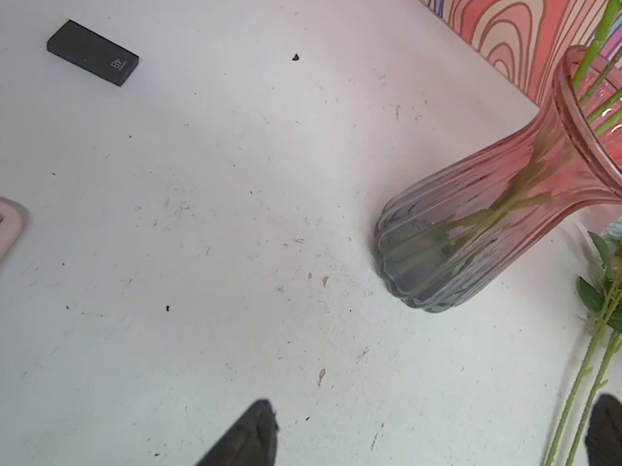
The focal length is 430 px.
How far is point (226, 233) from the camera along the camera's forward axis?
0.328 metres

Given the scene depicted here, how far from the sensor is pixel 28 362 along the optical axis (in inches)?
10.55

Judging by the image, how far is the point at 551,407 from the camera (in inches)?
14.94

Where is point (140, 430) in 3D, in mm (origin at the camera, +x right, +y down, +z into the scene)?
(-84, 96, 273)

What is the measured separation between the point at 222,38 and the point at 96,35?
9.1 cm

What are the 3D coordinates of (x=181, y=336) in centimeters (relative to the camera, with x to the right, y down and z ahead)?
(-7.1, 5.6, 29.6)

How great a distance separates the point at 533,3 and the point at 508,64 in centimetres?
9.6

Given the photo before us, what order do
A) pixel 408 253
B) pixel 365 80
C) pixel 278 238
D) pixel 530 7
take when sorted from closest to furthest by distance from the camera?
pixel 408 253 → pixel 278 238 → pixel 365 80 → pixel 530 7

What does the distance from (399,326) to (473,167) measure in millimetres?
143

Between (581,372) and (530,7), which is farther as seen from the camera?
(530,7)

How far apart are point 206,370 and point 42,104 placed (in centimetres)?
18.6

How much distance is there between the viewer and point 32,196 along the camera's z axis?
29.6 cm

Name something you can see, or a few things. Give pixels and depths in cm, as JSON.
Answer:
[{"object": "small block", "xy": [92, 52], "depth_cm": 33.2}]

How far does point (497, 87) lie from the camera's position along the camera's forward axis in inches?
21.49

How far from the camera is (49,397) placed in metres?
0.266

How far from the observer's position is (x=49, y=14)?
13.30 inches

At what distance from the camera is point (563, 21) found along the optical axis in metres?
0.507

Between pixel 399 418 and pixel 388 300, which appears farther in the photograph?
pixel 388 300
